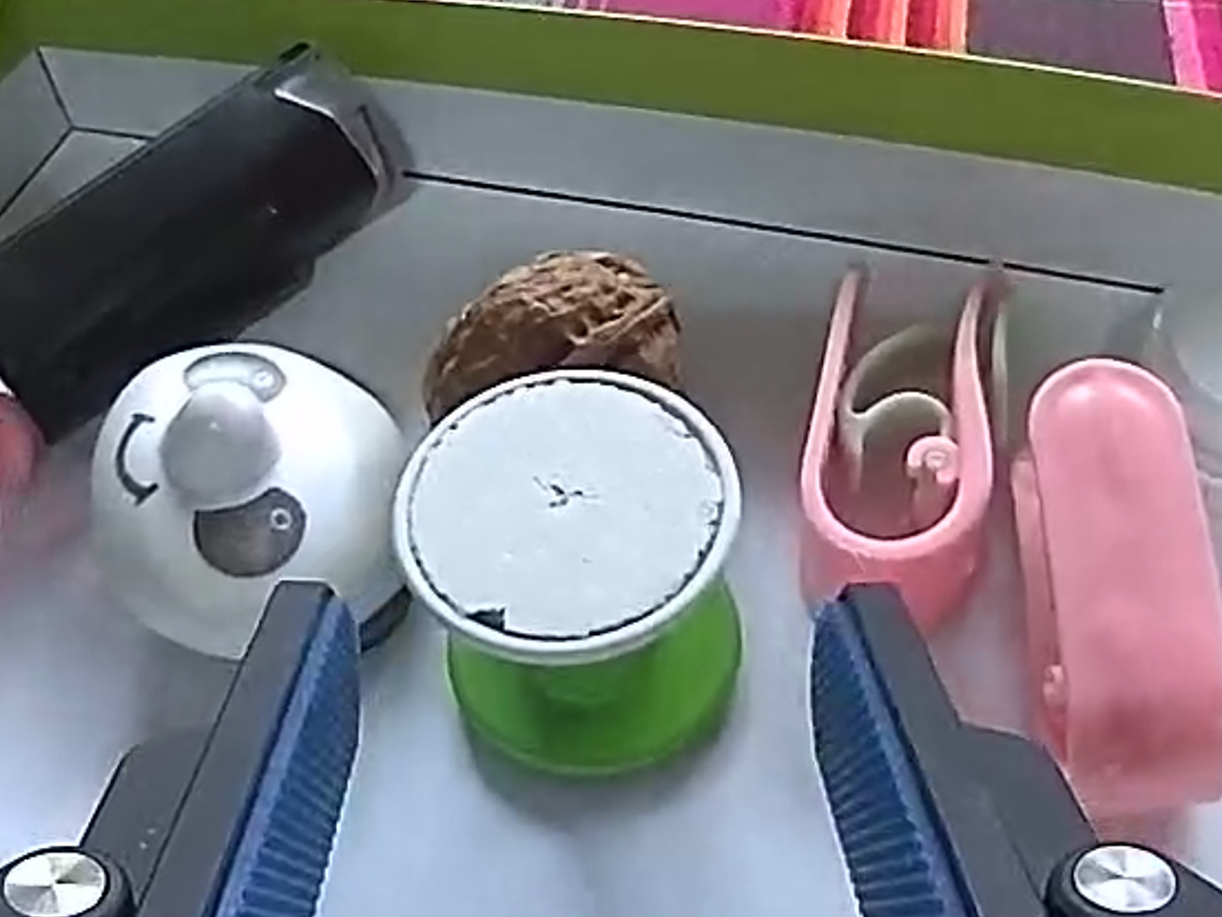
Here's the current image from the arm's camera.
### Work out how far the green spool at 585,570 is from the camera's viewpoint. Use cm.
approximately 12.5 cm

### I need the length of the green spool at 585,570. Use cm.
approximately 4.4 cm

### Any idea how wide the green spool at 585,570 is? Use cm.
approximately 3.0 cm

